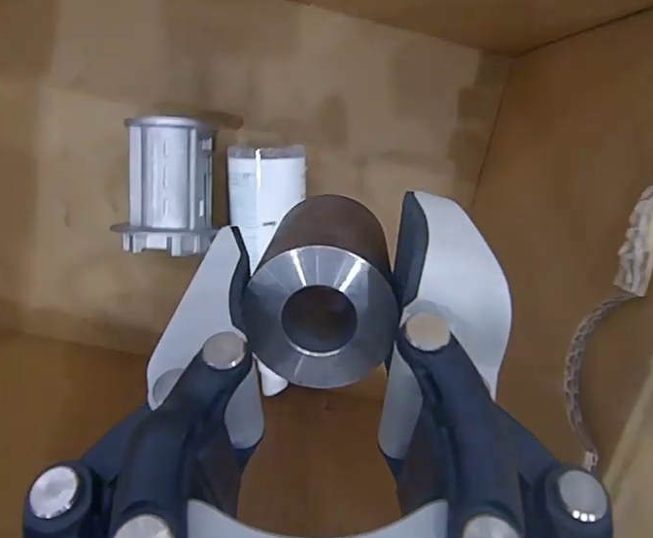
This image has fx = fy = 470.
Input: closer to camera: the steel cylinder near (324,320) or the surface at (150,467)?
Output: the surface at (150,467)
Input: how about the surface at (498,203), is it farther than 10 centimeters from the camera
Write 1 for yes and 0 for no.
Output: 1
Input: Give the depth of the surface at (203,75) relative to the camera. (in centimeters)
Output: approximately 24.3 centimeters
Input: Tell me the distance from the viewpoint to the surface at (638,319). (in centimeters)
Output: approximately 14.0 centimeters
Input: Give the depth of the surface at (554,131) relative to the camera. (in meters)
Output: approximately 0.198 meters
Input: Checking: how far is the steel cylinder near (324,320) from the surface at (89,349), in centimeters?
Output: approximately 22.4 centimeters
